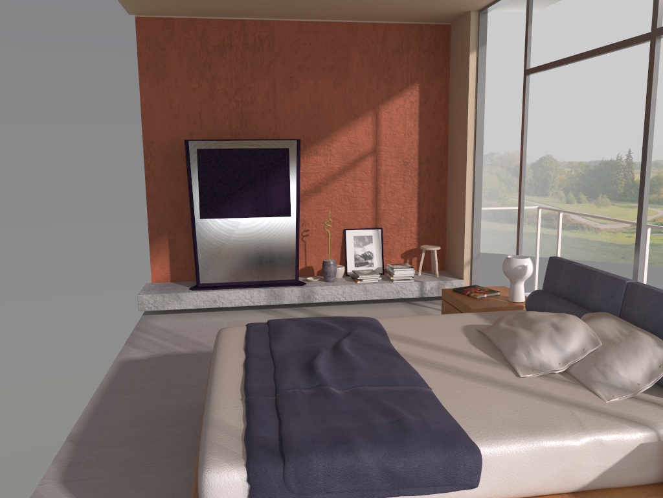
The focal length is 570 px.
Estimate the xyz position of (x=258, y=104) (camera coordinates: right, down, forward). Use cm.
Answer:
(-82, -161, 640)

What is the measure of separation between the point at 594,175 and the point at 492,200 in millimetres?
3850

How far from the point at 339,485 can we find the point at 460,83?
5.25 m

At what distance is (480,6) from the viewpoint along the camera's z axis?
587 centimetres

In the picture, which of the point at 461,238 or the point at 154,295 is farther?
the point at 461,238

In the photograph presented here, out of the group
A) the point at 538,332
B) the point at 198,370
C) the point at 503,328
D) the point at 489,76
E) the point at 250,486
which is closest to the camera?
the point at 250,486

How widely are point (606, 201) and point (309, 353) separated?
20.6m

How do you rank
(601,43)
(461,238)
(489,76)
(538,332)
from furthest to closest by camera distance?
(489,76) → (601,43) → (461,238) → (538,332)

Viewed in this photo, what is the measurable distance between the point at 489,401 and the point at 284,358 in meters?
1.10

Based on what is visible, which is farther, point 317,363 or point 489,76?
point 489,76

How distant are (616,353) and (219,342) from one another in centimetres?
219

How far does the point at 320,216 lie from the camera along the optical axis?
264 inches

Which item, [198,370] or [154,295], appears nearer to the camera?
[198,370]

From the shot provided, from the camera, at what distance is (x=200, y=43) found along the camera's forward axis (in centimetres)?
621

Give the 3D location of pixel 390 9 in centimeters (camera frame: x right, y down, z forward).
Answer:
(61, -247, 594)

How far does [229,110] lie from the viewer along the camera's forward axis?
20.9 feet

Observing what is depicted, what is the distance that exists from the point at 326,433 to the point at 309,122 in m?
4.78

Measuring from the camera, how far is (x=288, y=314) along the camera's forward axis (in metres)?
6.17

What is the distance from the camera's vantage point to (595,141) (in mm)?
20868

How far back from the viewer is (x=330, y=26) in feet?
21.0

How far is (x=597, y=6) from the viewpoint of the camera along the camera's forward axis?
66.3 ft

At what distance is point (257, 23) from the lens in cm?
626

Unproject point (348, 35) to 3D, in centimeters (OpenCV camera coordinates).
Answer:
(19, -239, 643)
